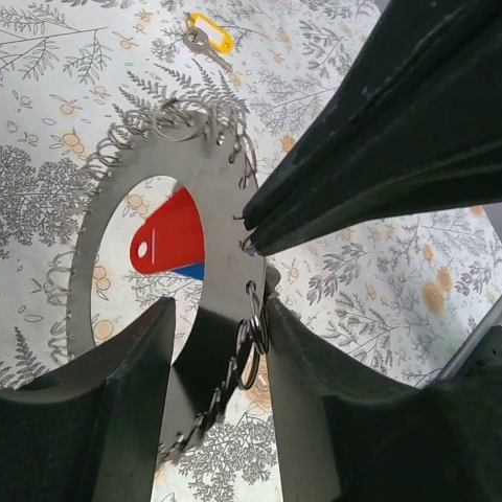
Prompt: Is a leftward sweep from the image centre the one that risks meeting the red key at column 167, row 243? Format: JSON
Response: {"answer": "yes"}

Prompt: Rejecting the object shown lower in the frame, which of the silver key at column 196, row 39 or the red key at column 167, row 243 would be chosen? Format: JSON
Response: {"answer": "the silver key"}

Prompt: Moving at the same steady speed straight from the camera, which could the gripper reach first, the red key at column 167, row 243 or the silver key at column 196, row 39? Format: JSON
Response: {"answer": "the red key"}

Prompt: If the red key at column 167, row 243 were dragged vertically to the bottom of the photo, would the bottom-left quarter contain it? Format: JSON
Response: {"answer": "yes"}

